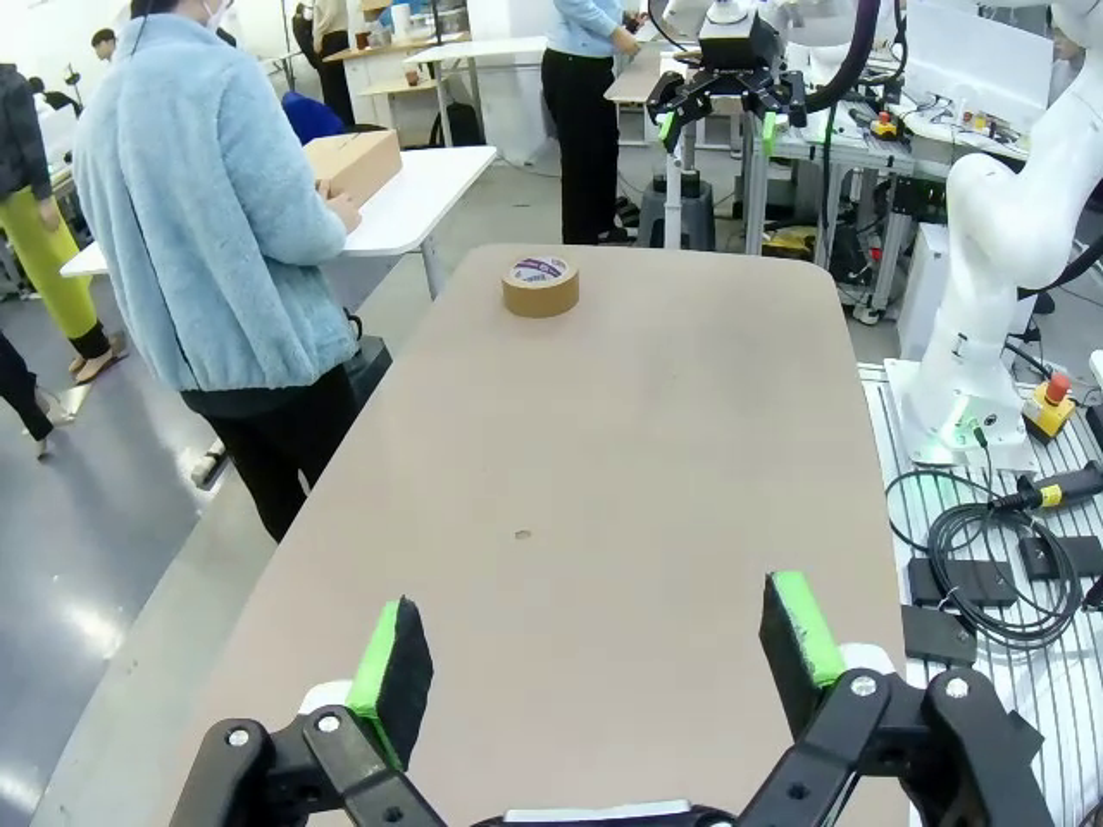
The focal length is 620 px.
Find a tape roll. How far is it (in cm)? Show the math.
Position in the image: (540, 286)
Endpoints: (502, 286), (578, 286)
Span in the image = 578 - 502 = 76 px
Physical span ≈ 10.6 cm
Distance from the camera = focal length * physical span / span in the image = 620 * 10.6 / 76 = 86.5 cm
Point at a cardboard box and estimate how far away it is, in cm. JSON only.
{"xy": [352, 164], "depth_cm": 121.8}
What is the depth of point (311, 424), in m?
0.961
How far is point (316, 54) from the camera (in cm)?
410.0
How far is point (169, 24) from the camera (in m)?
0.605
